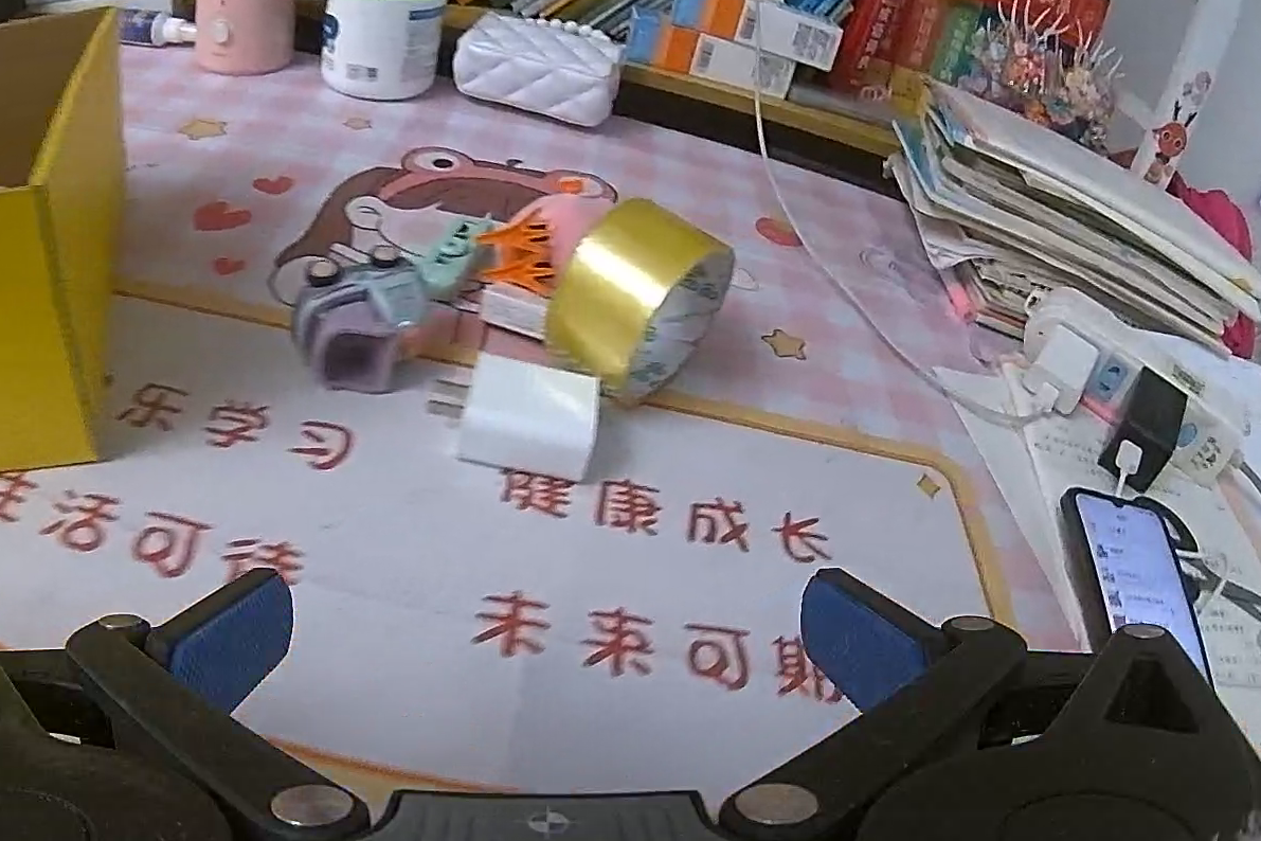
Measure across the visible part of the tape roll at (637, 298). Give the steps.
True size ≈ 7.3 cm
Edges: (590, 373), (682, 220)
Size in pixels = √((682 − 590)² + (373 − 220)²) = 179 px
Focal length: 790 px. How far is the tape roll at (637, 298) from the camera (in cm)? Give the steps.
Depth = focal length × true size / size in pixels = 790 × 7.3 / 179 = 32.2 cm
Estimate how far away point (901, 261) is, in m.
0.534
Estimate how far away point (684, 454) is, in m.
0.336
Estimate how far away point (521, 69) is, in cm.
55.0
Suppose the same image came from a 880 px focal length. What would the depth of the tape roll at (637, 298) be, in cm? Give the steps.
Depth = focal length × true size / size in pixels = 880 × 7.3 / 179 = 35.9 cm
